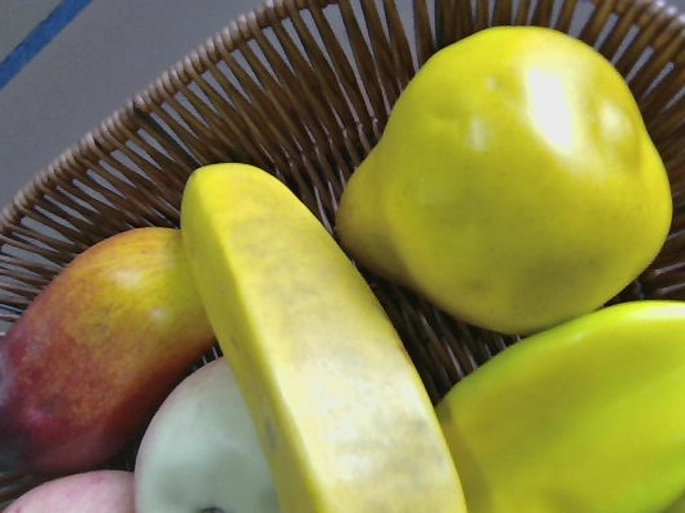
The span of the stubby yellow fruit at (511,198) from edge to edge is 7.1 centimeters.
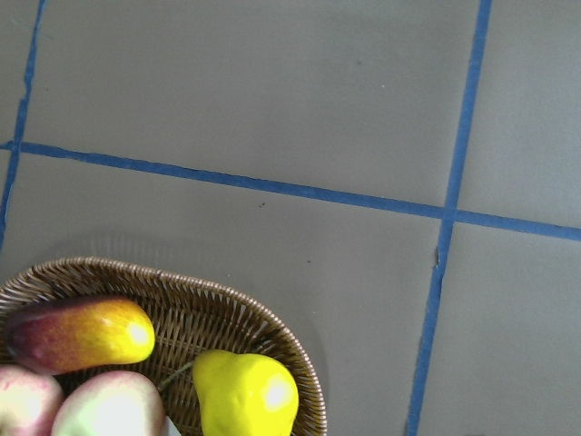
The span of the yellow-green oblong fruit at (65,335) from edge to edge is 5.5 centimeters.
